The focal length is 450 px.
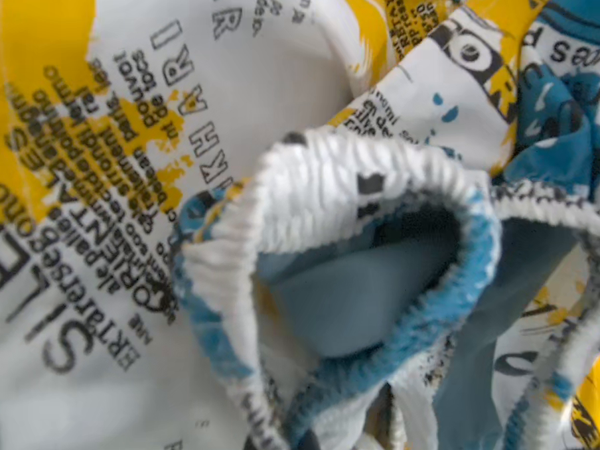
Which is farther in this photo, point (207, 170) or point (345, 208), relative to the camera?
point (207, 170)

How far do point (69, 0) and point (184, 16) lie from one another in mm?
25

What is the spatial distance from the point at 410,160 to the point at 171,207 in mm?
62

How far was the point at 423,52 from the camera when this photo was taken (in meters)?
0.126

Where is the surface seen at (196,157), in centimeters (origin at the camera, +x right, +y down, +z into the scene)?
(-2.6, -1.6, 11.2)

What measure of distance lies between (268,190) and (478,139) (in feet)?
0.277

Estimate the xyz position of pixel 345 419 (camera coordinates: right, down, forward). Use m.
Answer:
(0.009, 0.037, 0.093)

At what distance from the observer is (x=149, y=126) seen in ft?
0.338

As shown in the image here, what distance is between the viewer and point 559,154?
11.6cm

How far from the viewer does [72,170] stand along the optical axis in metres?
0.091

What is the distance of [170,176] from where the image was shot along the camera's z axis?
0.108 meters

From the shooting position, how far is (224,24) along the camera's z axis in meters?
0.107

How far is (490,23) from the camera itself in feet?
0.424

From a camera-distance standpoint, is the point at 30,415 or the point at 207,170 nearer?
the point at 30,415

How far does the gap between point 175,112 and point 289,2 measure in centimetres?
3.8

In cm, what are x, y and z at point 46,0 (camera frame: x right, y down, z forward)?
(-4.7, -3.9, 8.0)

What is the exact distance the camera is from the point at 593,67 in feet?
0.388

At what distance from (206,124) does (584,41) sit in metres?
0.104

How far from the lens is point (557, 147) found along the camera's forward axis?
4.61 inches

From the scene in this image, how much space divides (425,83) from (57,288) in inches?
4.07
